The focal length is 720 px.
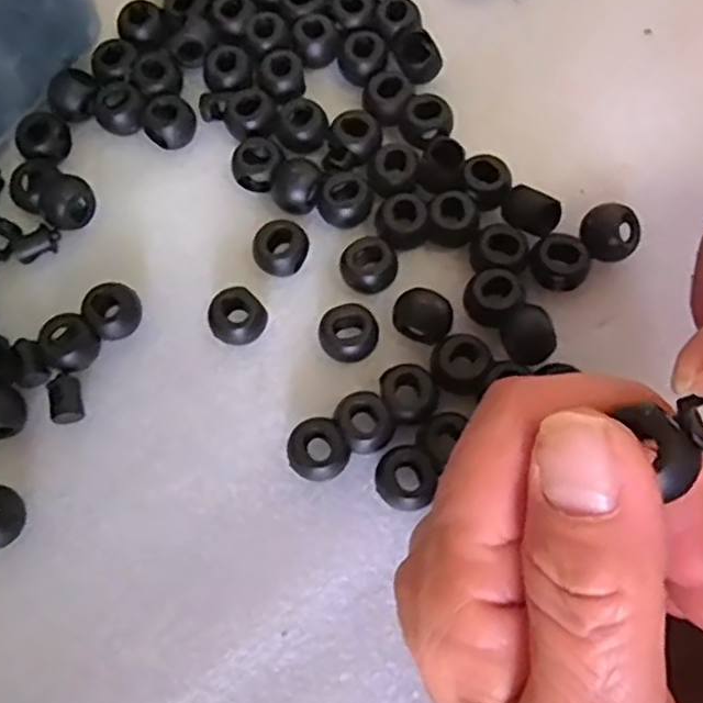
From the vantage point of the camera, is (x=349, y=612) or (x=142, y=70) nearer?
(x=349, y=612)

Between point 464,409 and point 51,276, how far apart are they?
153mm

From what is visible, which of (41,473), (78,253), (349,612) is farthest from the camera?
(78,253)

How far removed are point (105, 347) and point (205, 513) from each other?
0.067 m

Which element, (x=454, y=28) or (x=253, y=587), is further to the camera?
(x=454, y=28)

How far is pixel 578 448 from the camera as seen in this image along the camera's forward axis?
0.120m

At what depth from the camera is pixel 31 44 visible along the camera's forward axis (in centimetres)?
25.1

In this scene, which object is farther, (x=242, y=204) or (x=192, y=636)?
(x=242, y=204)

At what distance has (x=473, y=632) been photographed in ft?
0.444

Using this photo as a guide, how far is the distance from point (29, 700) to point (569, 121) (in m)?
0.268

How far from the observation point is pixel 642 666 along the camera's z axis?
0.395 feet

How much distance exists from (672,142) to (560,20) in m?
0.069

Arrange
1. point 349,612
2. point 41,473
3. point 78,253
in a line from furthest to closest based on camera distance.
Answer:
1. point 78,253
2. point 41,473
3. point 349,612

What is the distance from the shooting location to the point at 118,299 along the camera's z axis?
0.239 meters

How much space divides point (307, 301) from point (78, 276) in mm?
84

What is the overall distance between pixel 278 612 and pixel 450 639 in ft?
0.296

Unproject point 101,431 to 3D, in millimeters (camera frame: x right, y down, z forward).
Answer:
(-83, 26, 237)

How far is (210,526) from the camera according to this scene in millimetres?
225

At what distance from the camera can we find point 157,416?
9.38 inches

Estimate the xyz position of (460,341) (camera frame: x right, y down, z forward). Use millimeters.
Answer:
(34, -3, 223)

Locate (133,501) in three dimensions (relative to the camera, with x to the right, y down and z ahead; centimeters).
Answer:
(-7.0, 4.8, 23.1)

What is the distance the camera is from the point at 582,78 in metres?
0.276

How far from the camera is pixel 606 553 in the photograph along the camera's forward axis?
0.389 ft
